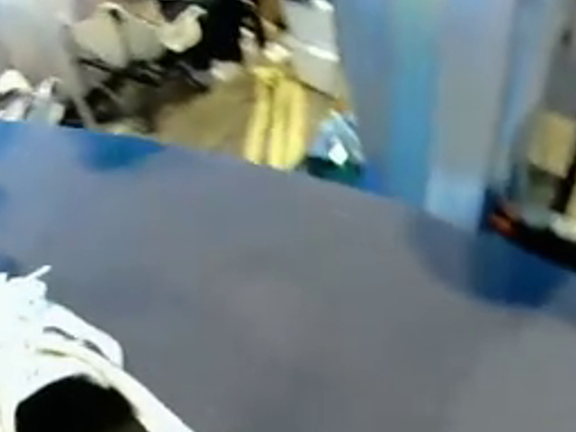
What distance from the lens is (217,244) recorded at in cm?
40.8

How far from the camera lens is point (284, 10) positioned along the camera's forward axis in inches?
78.39

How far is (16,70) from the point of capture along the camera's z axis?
72.72 inches

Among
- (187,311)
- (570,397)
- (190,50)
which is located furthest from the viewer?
(190,50)

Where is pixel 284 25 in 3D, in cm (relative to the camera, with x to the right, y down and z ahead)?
(-1.7, -104.6, 244.5)

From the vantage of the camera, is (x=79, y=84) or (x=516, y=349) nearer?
(x=516, y=349)

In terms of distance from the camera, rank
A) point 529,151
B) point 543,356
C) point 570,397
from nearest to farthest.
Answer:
point 570,397
point 543,356
point 529,151

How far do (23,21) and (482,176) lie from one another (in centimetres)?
193.6

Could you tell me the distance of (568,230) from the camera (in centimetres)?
94.4

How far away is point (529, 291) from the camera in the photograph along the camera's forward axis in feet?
1.11

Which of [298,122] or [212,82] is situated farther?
[212,82]

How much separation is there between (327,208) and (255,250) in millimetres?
78

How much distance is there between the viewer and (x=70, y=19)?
6.024 feet

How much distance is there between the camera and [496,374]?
290 mm

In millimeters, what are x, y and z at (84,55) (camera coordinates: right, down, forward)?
(-920, -812, 2018)

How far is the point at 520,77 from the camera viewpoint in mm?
619

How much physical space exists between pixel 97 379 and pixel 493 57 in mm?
618

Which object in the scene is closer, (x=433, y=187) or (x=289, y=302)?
(x=289, y=302)

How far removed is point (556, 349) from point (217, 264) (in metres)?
0.28

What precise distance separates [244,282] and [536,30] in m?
0.53

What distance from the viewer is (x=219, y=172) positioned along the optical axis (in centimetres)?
48.7

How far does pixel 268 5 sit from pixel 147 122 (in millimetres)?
931

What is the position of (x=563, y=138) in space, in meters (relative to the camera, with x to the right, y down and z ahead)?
(1.168, -0.414, 1.817)
